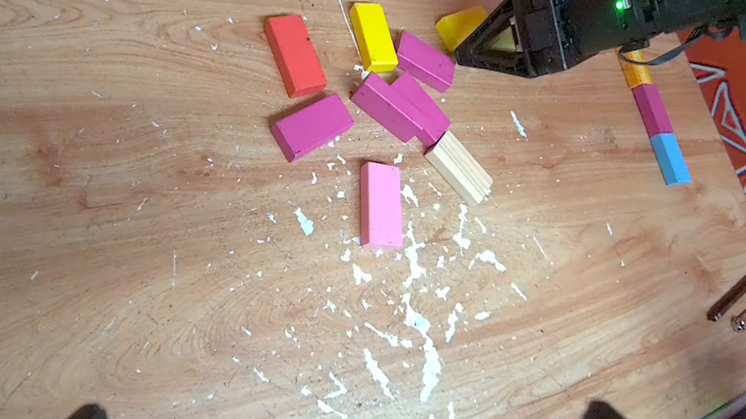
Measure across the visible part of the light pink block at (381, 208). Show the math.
Actual size ≈ 6.1 cm
Edges: (381, 163), (381, 248)
Size in pixels = 248 − 163 = 85 px
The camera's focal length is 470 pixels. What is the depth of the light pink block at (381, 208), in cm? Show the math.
Depth = focal length × actual size / size in pixels = 470 × 6.1 / 85 = 33.7 cm
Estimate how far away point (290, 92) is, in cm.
36.2
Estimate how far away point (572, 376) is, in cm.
39.6
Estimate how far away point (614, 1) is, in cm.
34.4
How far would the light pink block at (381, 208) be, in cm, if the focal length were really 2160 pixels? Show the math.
Depth = focal length × actual size / size in pixels = 2160 × 6.1 / 85 = 155.0 cm
